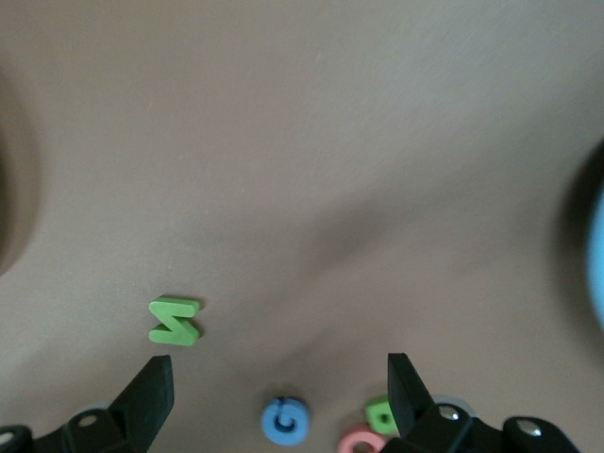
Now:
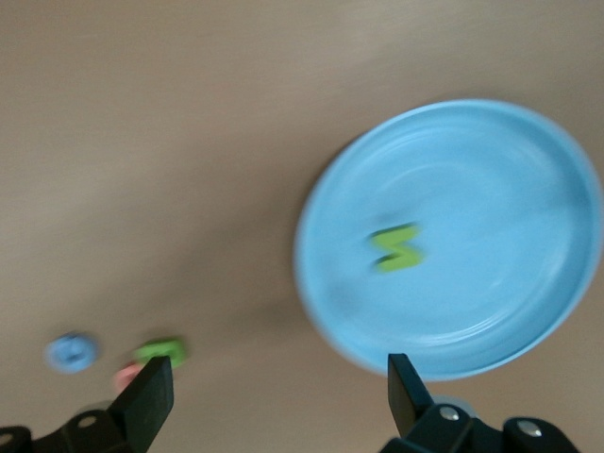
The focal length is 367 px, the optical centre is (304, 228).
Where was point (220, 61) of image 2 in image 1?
[463, 63]
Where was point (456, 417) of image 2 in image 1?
on the gripper
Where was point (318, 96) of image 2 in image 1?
[576, 83]
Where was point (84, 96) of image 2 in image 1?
[315, 121]
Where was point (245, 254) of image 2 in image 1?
[497, 275]
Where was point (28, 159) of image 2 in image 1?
[252, 196]
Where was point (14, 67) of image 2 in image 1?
[245, 103]
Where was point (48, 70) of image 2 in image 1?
[279, 100]
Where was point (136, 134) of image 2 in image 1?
[371, 153]
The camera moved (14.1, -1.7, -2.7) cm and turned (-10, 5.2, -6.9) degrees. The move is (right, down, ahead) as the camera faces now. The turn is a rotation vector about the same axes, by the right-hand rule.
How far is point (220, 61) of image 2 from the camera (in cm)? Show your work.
Same point in image 1: (463, 63)
Lens distortion: small
Without the rotation = (463, 63) rotated by (10, -5.2, 6.9) degrees = (461, 8)
Parallax in x = 461 - 220 = 241 px
Pixels from centre = 461 - 304 = 157 px
Depth = (focal length × move right - pixels from centre × move ahead) / parallax = (367 × 14.1 - 157 × (-2.7)) / 241 = (5174.7 - (-423.9)) / 241 = 5598.6 / 241 = 23.2 cm
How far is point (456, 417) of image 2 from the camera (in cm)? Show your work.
Same point in image 1: it moves with the camera, so can't triangulate
Depth ≈ 10.1 cm
